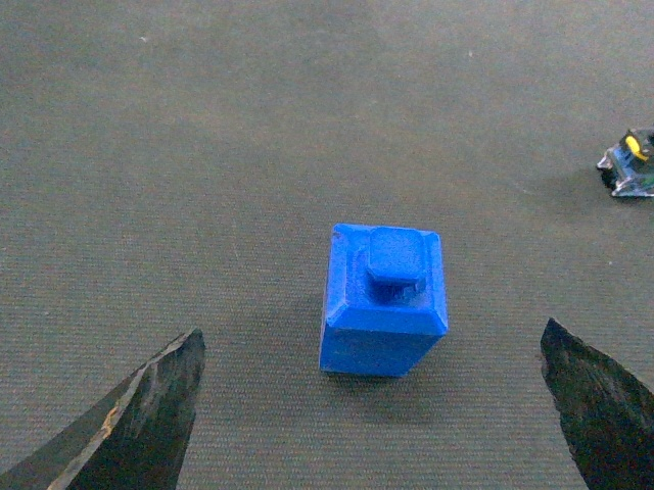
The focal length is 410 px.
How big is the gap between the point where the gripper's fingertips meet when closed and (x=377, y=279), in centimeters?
4.3

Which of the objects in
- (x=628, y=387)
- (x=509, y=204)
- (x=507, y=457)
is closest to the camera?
(x=628, y=387)

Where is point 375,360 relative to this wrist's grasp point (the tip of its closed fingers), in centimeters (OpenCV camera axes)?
(0.9, 2.5, 8.6)

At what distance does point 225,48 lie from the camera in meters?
0.348

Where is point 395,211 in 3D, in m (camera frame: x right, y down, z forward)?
(0.038, -0.028, 0.267)

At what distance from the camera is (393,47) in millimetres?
371

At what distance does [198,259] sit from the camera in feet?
0.777

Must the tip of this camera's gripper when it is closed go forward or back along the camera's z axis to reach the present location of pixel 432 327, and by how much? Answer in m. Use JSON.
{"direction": "forward", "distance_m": 0.051}

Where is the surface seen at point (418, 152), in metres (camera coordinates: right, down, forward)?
(0.059, -0.074, 0.298)

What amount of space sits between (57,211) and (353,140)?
195 millimetres

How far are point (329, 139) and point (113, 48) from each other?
19.9 centimetres

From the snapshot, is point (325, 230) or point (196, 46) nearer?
point (325, 230)

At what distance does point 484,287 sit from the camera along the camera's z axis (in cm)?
24.3

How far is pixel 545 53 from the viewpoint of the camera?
38.9cm

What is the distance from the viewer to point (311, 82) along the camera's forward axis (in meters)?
0.332

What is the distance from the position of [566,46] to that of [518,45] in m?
0.051

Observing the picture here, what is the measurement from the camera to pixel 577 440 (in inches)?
3.50

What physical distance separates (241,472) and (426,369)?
102 millimetres

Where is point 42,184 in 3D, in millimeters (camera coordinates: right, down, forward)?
(-183, -44, 255)

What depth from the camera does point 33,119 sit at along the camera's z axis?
0.931 ft

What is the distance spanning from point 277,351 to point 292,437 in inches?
1.65

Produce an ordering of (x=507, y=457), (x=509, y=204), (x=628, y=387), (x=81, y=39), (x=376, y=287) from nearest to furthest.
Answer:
(x=628, y=387), (x=376, y=287), (x=507, y=457), (x=509, y=204), (x=81, y=39)

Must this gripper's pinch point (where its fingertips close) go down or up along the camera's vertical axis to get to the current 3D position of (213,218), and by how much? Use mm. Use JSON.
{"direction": "up", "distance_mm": 44}

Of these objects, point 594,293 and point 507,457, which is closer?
point 507,457

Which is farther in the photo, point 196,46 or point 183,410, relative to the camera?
point 196,46

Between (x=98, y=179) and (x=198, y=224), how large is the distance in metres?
0.075

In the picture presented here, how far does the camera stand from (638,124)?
0.339m
